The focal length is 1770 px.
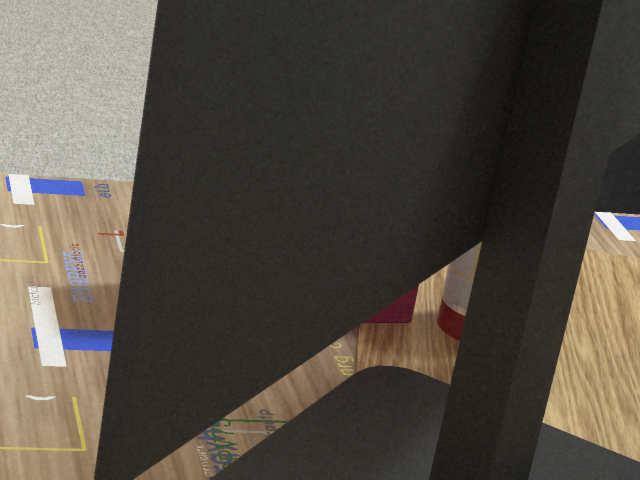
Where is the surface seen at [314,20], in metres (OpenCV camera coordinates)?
(-0.002, -0.062, 0.499)

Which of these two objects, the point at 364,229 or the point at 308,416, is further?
the point at 308,416

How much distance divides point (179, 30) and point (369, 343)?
0.503 m

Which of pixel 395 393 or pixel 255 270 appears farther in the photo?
pixel 395 393

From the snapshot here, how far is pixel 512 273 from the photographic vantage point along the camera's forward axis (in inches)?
27.04

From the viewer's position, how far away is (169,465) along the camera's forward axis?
0.789m

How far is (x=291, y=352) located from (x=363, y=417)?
272mm

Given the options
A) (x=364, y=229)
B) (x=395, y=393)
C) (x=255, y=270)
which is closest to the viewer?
(x=255, y=270)

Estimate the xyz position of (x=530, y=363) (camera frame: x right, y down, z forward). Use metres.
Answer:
(0.085, 0.050, 0.715)

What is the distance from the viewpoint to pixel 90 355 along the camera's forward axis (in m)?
0.869

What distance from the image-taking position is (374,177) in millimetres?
576

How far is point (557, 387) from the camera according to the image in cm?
91.5

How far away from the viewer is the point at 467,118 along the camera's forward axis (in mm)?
633

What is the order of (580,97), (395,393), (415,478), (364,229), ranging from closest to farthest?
1. (364,229)
2. (580,97)
3. (415,478)
4. (395,393)

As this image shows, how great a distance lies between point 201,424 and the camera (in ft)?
1.717

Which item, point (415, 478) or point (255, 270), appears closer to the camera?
point (255, 270)

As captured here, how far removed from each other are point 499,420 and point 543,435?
0.142 m

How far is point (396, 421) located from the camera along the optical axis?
83.3 cm

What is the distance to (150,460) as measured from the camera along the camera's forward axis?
50.2cm

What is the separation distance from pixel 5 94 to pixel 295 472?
2.250m

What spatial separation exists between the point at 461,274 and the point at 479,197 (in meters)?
0.263

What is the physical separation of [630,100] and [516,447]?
7.01 inches

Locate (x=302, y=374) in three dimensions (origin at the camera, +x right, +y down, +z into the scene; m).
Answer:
(-0.009, 0.067, 0.888)
